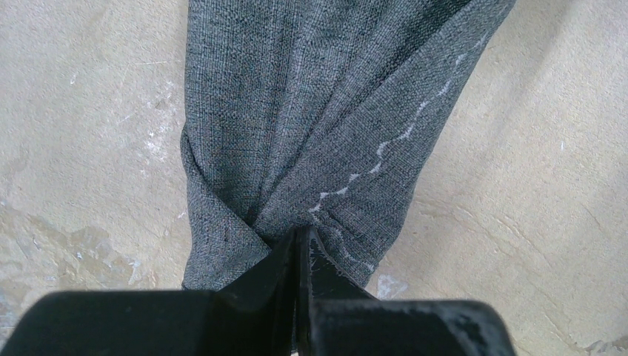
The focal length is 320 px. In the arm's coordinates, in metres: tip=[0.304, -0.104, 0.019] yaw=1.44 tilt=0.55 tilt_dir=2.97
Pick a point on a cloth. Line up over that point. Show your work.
Cloth: pixel (326, 79)
Where the gripper would land: (302, 225)
Gap right in the image ≈ 0.010 m
Gap up in the image ≈ 0.069 m
Image right, in the arm's axes = (cos(yaw), sin(yaw)) = (cos(1.44), sin(1.44)) = (0.130, 0.991)
Image up, in the arm's axes = (-sin(yaw), cos(yaw)) = (-0.991, 0.130)
Move = gap right · image right + gap up · image up = 0.010 · (0.130, 0.991) + 0.069 · (-0.991, 0.130) = (-0.067, 0.019) m
New position = tip + move = (0.304, -0.104) + (-0.067, 0.019) = (0.237, -0.085) m
Length of the move = √((-0.067)² + 0.019²) = 0.070 m
Already lined up (within 0.02 m)? 0.070 ≥ 0.02, so no
